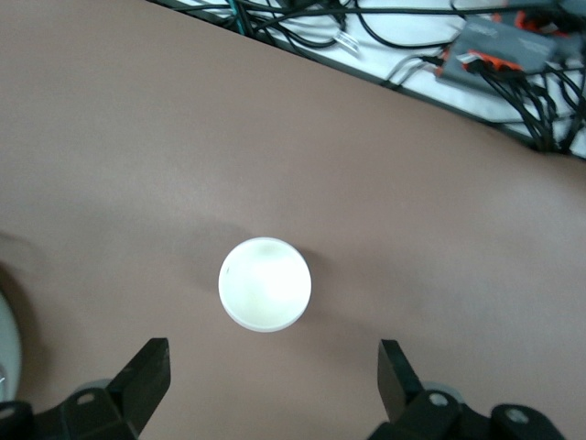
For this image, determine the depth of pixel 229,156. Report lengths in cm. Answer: 38.2
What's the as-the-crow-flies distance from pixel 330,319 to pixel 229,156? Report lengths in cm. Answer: 20.6
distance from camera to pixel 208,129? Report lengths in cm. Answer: 38.2
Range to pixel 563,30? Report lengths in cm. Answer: 37.6
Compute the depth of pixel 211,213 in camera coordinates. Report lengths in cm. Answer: 38.0
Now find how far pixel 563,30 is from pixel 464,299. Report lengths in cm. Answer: 30.5
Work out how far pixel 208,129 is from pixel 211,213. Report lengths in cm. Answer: 9.0
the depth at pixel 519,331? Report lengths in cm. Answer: 38.3
